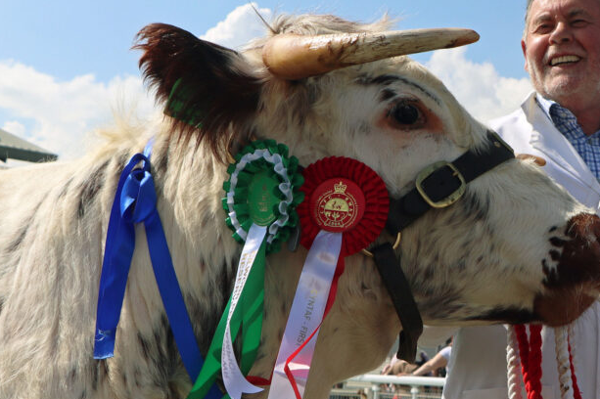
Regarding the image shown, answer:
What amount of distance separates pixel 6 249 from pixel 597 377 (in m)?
2.09

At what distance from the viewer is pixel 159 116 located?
2.54 meters

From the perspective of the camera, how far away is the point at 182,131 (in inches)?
93.4

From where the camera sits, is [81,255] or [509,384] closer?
[81,255]

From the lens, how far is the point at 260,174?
7.43 ft

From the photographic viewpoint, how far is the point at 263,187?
2234 millimetres

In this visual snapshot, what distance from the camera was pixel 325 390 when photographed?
7.90 feet

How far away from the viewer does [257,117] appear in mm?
2356

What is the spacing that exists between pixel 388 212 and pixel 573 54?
1.69m

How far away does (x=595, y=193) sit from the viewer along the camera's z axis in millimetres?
3235

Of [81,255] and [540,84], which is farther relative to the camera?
[540,84]

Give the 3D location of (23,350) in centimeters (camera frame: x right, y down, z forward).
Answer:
(-68, 37, 211)

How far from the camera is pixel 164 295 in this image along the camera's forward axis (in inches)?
86.0

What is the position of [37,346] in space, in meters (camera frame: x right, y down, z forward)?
(-0.65, 0.36, 2.11)

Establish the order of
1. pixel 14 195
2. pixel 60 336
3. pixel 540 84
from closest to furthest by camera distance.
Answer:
pixel 60 336, pixel 14 195, pixel 540 84

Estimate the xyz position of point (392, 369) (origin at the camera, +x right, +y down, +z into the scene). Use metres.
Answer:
(1.52, 2.77, 13.67)

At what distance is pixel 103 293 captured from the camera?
2.15 m

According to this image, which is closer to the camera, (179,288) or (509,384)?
(179,288)

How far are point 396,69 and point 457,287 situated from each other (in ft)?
2.14

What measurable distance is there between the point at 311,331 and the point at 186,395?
1.15ft

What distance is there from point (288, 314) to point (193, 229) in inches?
13.5

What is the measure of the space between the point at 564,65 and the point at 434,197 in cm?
158

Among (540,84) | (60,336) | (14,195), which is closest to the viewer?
(60,336)
